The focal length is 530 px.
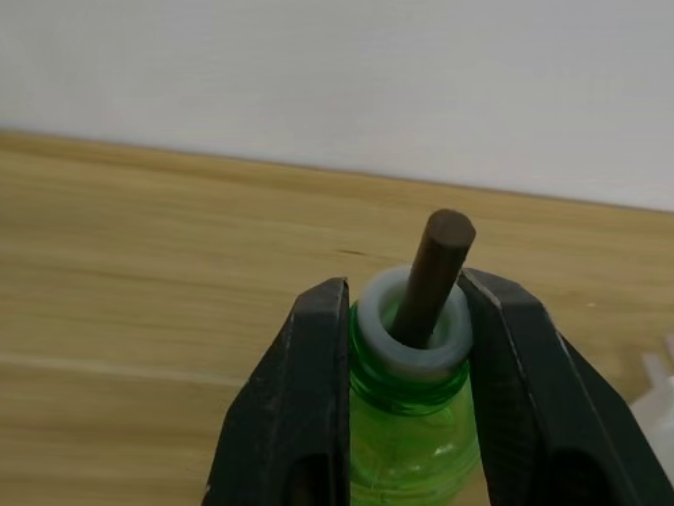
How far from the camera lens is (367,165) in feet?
0.936

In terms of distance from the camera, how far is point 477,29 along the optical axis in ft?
0.737

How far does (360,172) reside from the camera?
0.946 ft

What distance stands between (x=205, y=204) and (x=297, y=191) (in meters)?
0.043

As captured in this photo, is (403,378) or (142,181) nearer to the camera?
(403,378)

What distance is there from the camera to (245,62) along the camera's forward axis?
244mm

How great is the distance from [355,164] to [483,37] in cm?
9.3

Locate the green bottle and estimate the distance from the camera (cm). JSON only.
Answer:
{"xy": [410, 434], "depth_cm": 9.5}

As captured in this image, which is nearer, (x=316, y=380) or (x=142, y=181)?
(x=316, y=380)

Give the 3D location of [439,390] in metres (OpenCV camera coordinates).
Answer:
(0.017, 0.022, 0.087)

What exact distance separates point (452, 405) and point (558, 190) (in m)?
0.238

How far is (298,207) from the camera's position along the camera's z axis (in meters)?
0.246

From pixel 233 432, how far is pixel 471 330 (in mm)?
42

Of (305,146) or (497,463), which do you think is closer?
(497,463)

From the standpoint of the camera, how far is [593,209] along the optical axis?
0.269 m

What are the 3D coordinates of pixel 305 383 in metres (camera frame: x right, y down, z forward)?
(-0.004, 0.016, 0.068)

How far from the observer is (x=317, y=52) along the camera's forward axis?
0.237 meters

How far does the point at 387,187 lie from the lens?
0.262 meters
